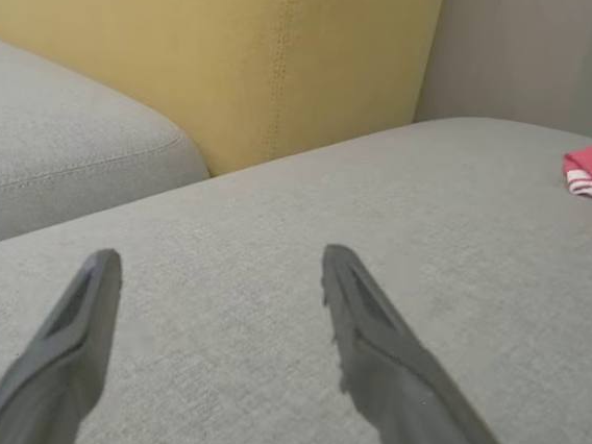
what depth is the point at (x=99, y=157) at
46.6cm.
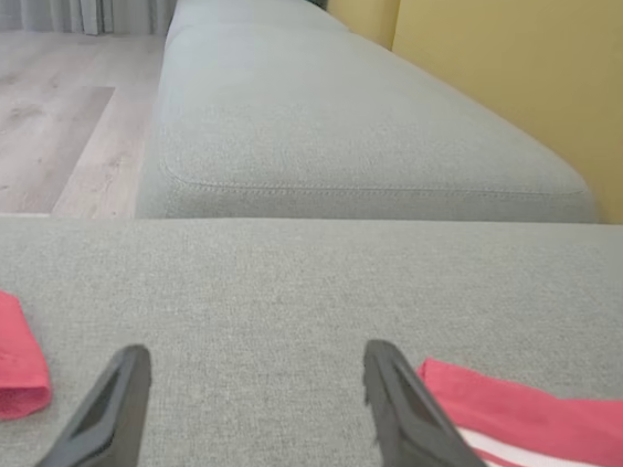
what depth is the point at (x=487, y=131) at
79.1cm.
